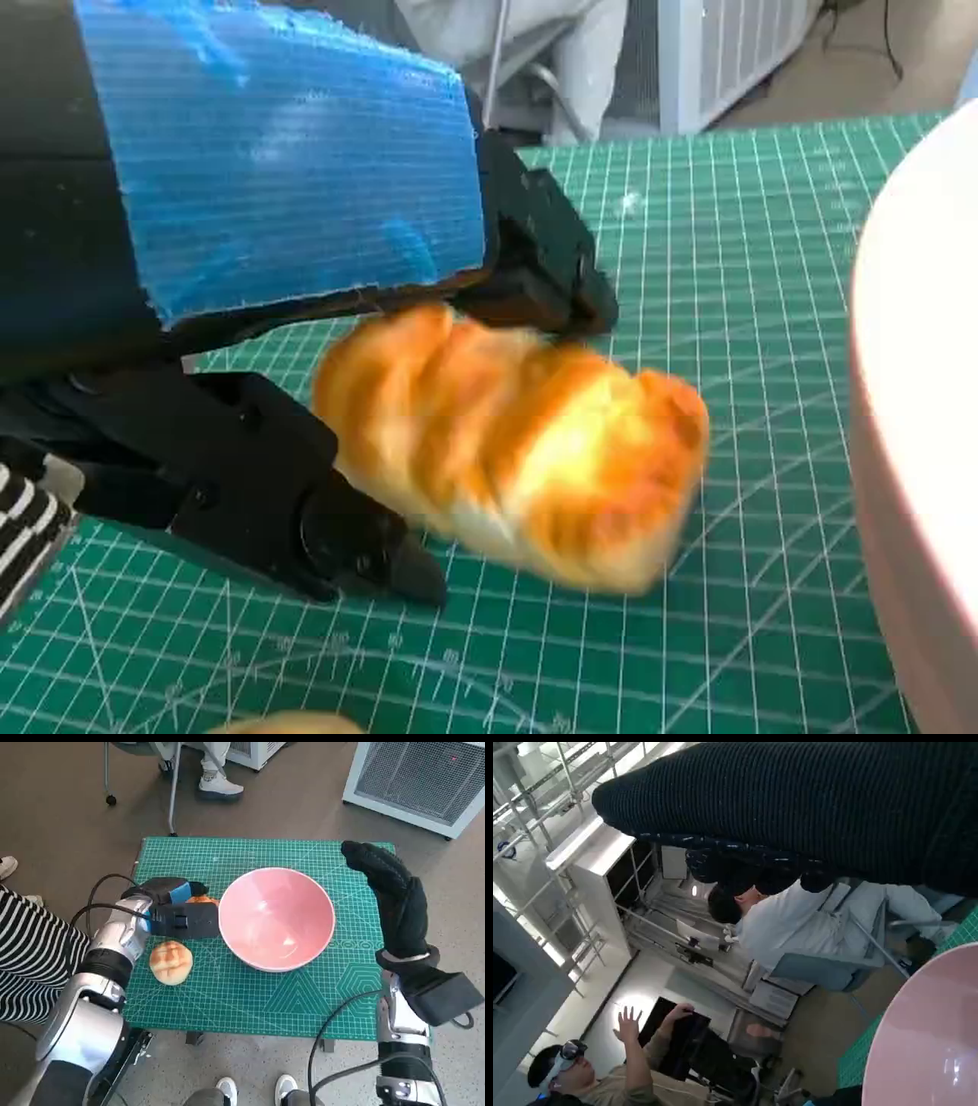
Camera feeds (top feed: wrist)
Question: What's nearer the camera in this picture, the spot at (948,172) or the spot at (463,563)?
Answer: The spot at (948,172)

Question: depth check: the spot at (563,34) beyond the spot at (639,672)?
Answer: Yes

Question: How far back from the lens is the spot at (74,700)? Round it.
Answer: 16 centimetres

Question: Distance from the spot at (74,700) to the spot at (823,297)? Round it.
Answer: 27 centimetres

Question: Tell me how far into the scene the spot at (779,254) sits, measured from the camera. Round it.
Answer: 23 centimetres

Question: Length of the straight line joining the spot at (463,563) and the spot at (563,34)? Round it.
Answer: 121 centimetres

